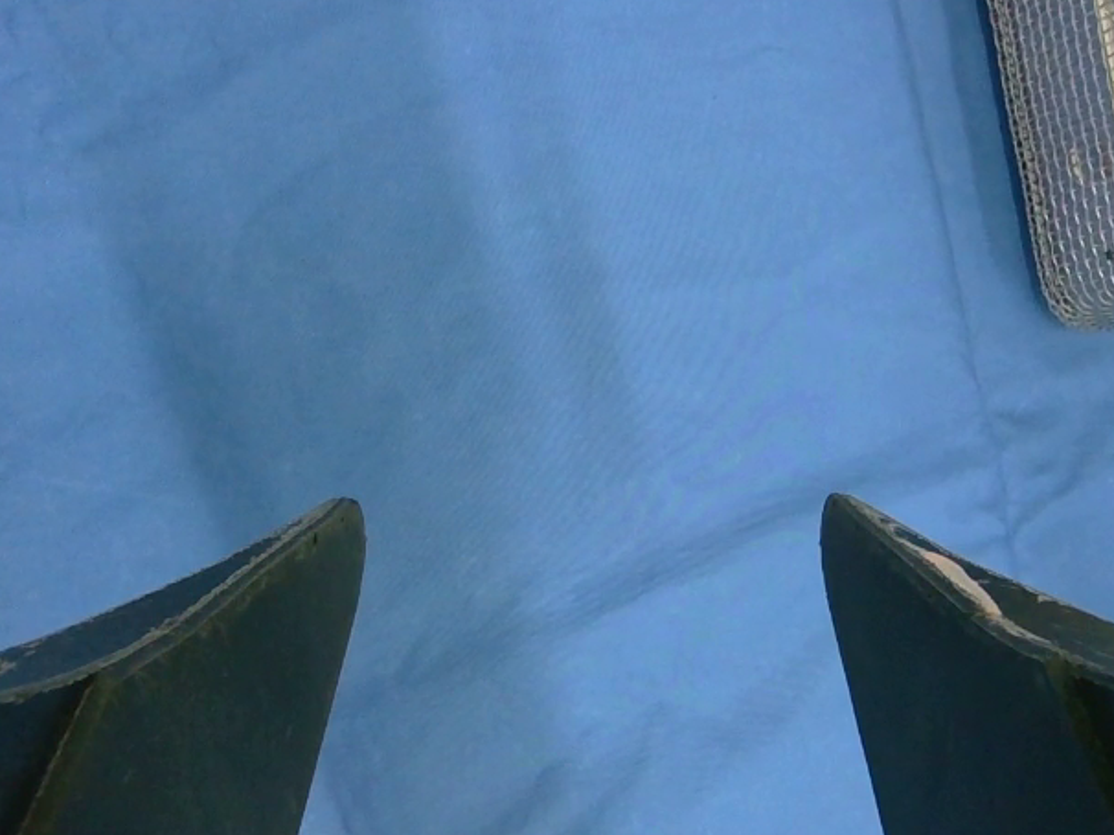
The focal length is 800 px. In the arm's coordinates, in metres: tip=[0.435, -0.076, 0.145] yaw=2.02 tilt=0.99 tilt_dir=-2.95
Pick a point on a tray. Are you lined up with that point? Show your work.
Tray: pixel (1076, 157)
Where the gripper would land if it went straight down: (457, 494)
Offset right in the picture ≈ 0.259 m
Offset up in the picture ≈ 0.138 m
Picture right, in the arm's axes = (cos(yaw), sin(yaw)) = (cos(2.02), sin(2.02)) = (-0.434, 0.901)
Picture up, in the arm's axes = (-sin(yaw), cos(yaw)) = (-0.901, -0.434)
Move = offset right · picture right + offset up · picture up = 0.259 · (-0.434, 0.901) + 0.138 · (-0.901, -0.434) = (-0.237, 0.173) m
Target = tip + move = (0.435, -0.076) + (-0.237, 0.173) = (0.198, 0.097) m
Distance to move = √((-0.237)² + 0.173²) = 0.293 m
Lined up (within 0.02 m)? 0.293 ≥ 0.02, so no
